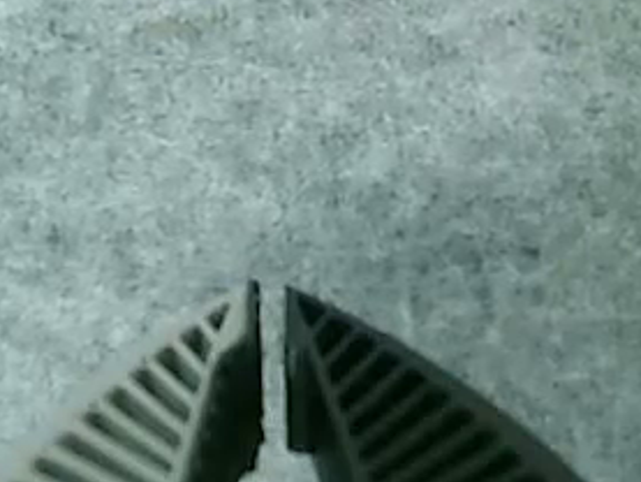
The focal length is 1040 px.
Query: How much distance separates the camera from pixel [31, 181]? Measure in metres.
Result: about 0.166 m
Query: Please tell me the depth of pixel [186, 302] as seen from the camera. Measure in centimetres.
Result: about 16.3 cm
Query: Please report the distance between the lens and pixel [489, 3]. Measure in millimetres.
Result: about 170 mm
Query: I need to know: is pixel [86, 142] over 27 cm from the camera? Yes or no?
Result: no
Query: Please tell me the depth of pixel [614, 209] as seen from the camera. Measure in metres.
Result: about 0.165 m
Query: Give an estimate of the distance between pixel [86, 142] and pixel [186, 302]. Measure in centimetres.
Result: about 3.0 cm
